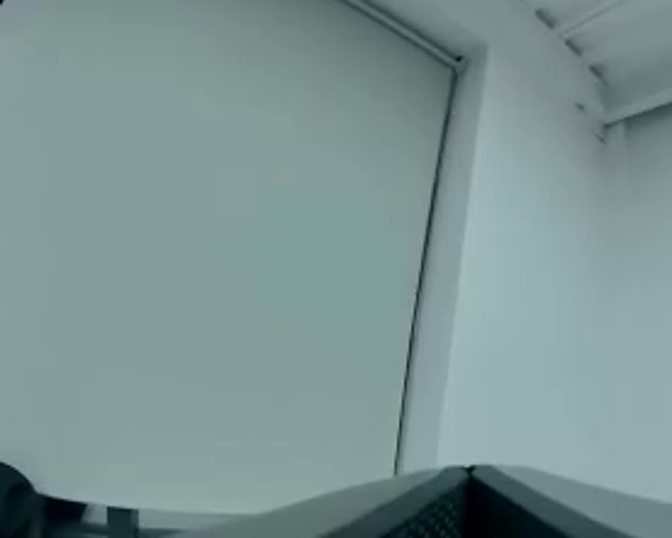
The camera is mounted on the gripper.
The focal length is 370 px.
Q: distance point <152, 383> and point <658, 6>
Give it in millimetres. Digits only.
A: 2594
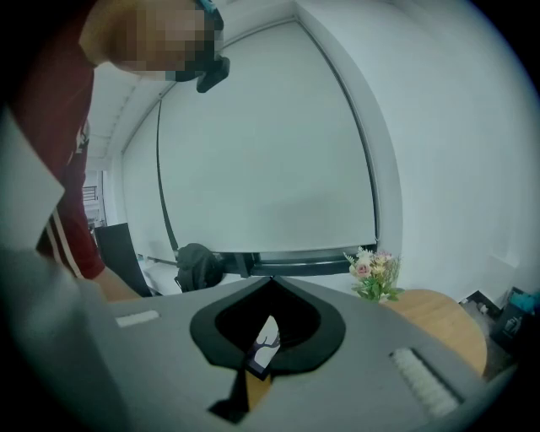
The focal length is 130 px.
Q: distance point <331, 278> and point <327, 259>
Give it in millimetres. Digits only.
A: 177
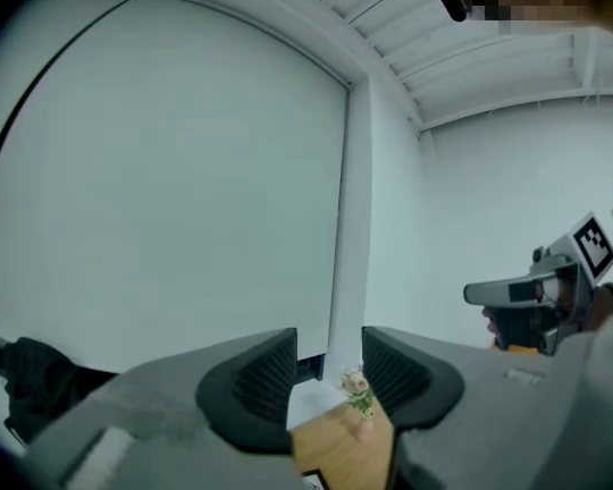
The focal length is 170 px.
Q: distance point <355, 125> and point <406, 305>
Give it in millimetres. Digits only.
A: 1338
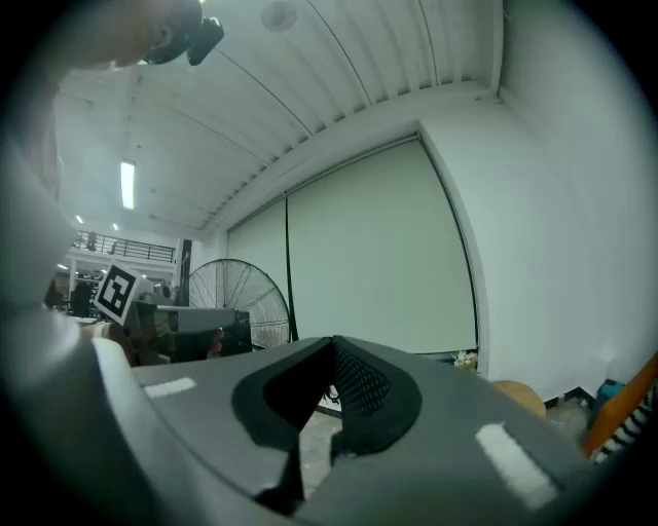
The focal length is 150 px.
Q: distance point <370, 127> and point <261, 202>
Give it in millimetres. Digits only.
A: 2052
